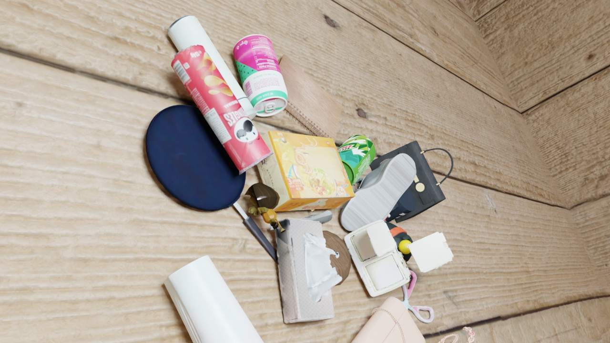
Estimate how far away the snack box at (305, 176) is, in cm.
89.3
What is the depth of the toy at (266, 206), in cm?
77.4
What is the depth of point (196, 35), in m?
0.824
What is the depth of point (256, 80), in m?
0.899
